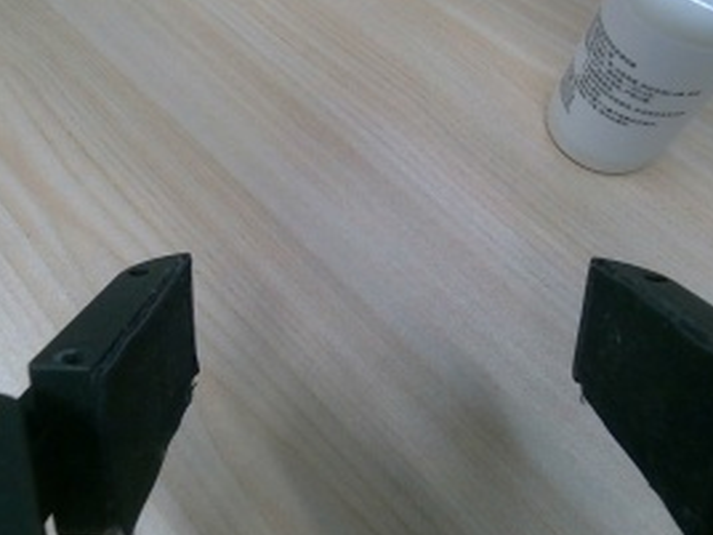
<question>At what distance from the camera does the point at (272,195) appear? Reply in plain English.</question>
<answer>The depth is 0.144 m.</answer>
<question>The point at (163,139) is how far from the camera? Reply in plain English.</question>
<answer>It's 0.148 m away.</answer>
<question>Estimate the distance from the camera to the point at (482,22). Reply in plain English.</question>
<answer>The point at (482,22) sits about 0.169 m away.</answer>
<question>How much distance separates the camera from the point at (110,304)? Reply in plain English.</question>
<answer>0.075 m from the camera.</answer>
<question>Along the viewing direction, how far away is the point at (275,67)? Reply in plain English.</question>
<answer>Roughly 0.159 m.</answer>
